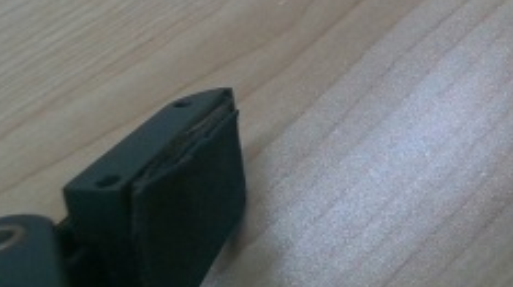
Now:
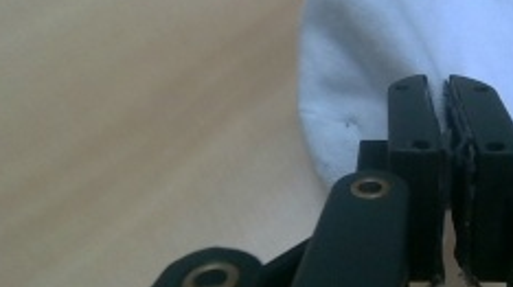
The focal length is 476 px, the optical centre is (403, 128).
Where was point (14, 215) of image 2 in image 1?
hidden
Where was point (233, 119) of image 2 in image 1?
[403, 28]
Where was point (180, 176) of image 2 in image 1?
[345, 100]
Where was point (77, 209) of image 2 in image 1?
hidden
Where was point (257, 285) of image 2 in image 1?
on the gripper
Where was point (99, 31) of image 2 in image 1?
out of view
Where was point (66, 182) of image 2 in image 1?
hidden
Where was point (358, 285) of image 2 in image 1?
on the gripper
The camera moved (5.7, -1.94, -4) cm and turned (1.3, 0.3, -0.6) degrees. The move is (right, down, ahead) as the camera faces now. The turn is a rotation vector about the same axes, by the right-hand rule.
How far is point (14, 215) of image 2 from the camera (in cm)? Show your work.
Match in image 1: hidden, so can't triangulate
Depth by eye ≈ 14.4 cm
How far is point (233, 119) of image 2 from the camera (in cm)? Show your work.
Match in image 1: (403, 28)
Lens distortion: small
With the camera's turn undone = (403, 28) rotated by (-1.3, -0.3, 0.6) degrees = (401, 39)
Parallax in x = 401 - 233 = 168 px
Pixels from centre = 401 - 403 = -2 px
Depth = (focal length × move right - pixels from centre × move ahead) / parallax = (476 × 5.7 - (-2) × (-4)) / 168 = (2713.2 - 8) / 168 = 2705.2 / 168 = 16.1 cm
